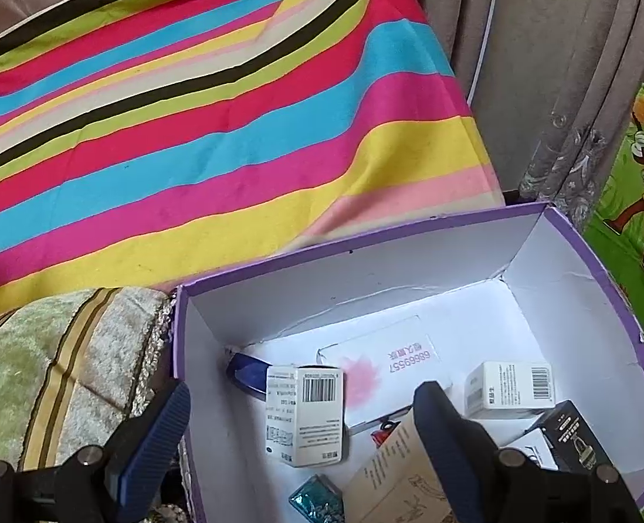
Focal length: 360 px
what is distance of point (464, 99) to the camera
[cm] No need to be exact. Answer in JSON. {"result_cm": 28}
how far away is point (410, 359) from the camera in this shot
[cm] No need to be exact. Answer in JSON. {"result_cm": 26}
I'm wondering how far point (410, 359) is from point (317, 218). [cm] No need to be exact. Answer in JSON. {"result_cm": 13}
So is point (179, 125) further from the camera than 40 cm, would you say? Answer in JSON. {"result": false}
